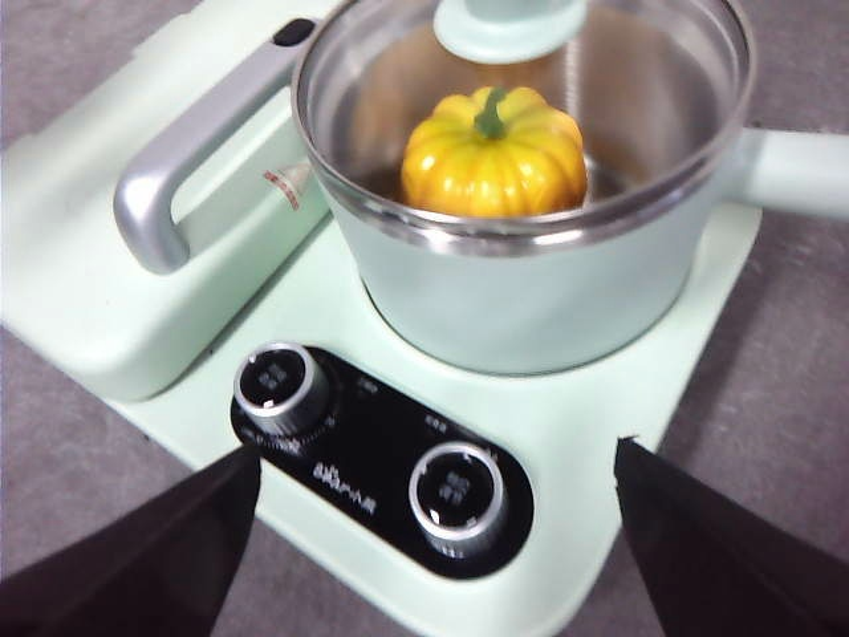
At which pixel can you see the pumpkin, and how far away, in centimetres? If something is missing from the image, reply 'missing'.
(495, 151), 24 cm
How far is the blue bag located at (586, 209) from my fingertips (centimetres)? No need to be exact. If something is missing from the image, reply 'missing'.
missing
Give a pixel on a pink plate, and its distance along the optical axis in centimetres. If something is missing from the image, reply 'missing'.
missing
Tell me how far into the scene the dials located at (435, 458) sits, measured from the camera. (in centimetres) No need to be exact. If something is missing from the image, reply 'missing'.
Around 21 cm
